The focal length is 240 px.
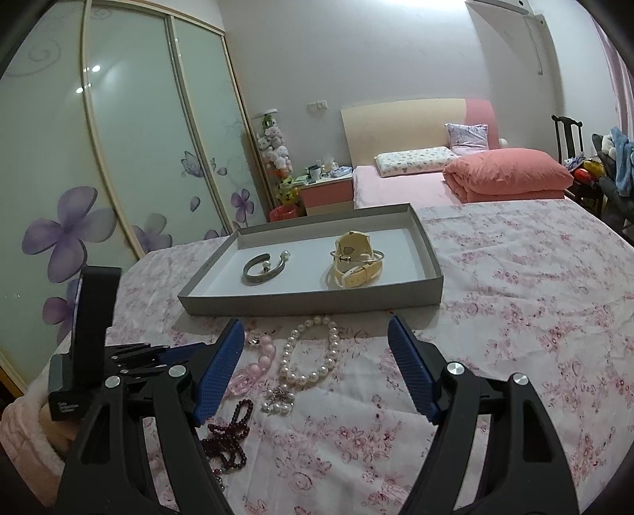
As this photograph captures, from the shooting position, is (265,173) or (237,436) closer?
(237,436)

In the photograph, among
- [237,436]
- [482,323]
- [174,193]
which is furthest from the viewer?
[174,193]

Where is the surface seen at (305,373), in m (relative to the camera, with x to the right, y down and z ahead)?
(-0.010, 0.103, 0.200)

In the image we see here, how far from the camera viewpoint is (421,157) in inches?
65.05

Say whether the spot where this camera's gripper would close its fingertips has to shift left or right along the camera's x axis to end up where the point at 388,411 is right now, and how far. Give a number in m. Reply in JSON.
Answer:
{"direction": "right", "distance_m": 0.052}

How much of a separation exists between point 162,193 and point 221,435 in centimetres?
134.2

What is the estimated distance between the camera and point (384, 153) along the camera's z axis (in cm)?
193.9

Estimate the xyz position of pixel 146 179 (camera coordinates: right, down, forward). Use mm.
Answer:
(-888, -404, 997)

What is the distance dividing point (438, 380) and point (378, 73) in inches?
94.05

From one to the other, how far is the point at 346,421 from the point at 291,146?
2351 mm

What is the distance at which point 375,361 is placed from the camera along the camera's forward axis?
0.194 m

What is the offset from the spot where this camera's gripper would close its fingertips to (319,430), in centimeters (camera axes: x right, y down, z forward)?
(0.1, 9.2, 2.0)

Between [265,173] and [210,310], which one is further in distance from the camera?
[265,173]

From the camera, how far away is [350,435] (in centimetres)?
14.0

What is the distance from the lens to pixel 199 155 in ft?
4.703

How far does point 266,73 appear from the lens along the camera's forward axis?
1.811 metres

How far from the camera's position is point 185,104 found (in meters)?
1.237

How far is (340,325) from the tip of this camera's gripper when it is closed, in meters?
0.120

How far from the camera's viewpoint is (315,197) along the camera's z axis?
2044mm

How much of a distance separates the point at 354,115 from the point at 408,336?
2.226 meters

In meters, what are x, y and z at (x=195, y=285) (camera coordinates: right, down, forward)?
(-0.183, 0.042, 0.336)

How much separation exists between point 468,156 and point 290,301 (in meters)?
1.337

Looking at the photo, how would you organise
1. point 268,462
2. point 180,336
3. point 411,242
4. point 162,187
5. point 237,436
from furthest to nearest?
point 162,187 > point 411,242 > point 180,336 > point 237,436 > point 268,462

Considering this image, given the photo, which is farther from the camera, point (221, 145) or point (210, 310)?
point (221, 145)

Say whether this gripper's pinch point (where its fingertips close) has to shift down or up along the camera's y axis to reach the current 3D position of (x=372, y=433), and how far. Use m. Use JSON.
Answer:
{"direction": "down", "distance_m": 0.089}

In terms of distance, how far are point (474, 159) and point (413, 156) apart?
755mm

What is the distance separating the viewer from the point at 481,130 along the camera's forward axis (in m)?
1.616
